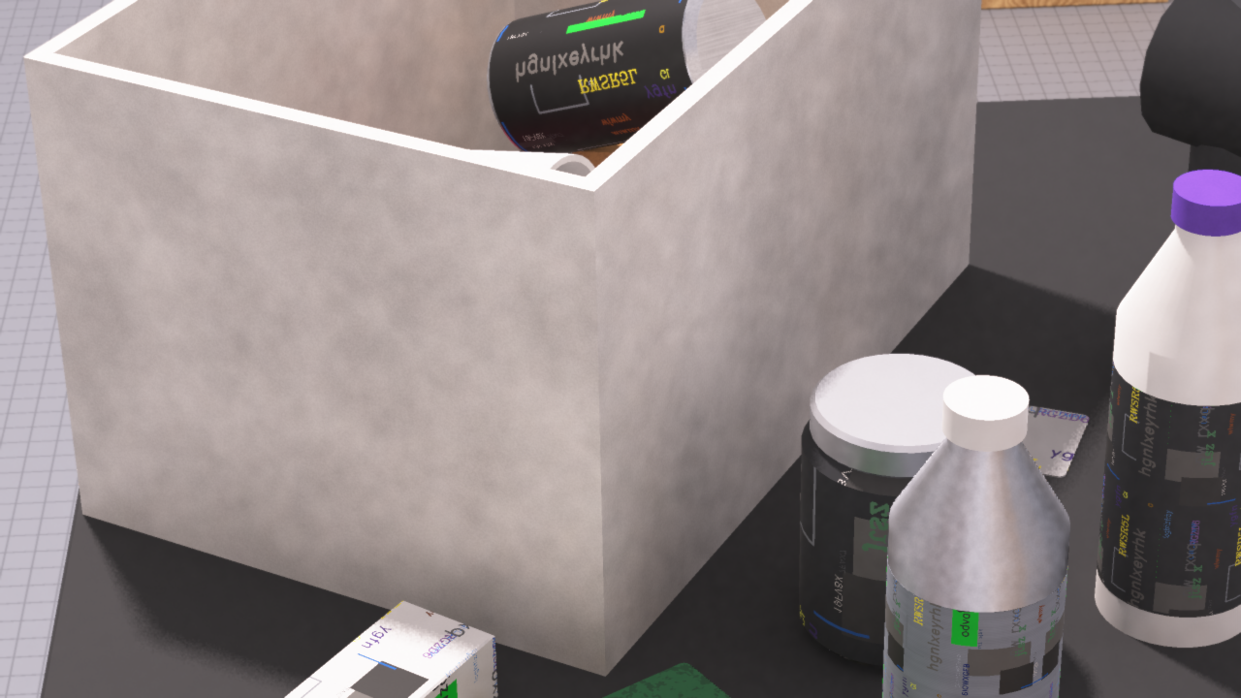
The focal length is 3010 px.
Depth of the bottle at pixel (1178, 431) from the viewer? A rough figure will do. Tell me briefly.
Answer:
Approximately 1.2 meters.
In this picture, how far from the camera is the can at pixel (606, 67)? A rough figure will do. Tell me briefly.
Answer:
That's 1.3 meters.
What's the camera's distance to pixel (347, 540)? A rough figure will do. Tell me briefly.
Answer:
About 1.2 meters.
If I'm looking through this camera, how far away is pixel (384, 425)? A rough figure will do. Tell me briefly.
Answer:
About 1.2 meters.
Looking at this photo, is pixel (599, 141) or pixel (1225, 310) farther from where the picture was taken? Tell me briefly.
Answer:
My answer is pixel (599, 141).
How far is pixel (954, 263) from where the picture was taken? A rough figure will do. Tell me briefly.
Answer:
I'd say 1.5 meters.
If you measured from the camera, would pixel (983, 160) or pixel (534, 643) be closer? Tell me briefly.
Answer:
Going with pixel (534, 643).
